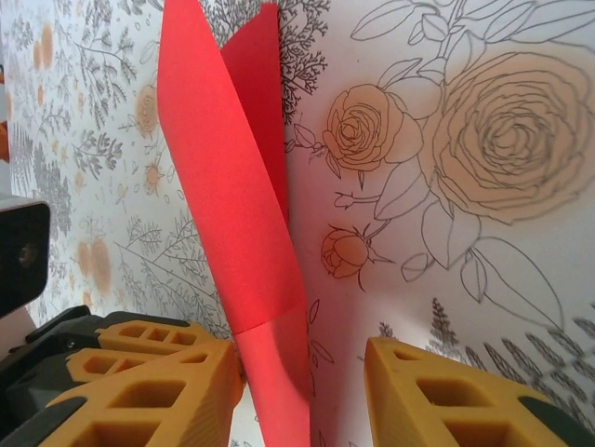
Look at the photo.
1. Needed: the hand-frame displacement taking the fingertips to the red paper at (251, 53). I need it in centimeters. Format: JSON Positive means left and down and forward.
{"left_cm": 2, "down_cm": -7, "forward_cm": 8}
